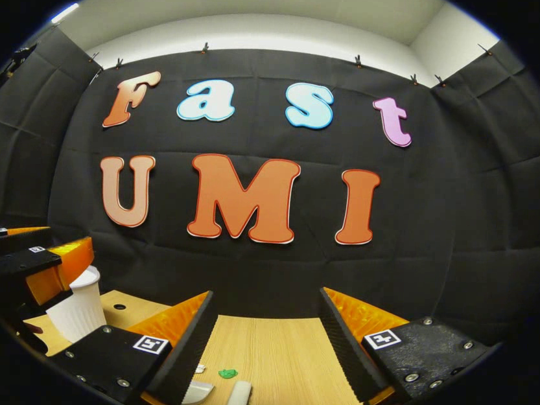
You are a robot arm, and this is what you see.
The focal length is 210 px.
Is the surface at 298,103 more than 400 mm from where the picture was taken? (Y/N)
Y

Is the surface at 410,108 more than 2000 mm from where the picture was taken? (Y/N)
N

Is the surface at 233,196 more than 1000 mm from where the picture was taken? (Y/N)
N

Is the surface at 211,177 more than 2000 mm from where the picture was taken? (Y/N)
N

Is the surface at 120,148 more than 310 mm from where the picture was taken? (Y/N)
Y

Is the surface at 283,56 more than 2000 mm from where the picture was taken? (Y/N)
N

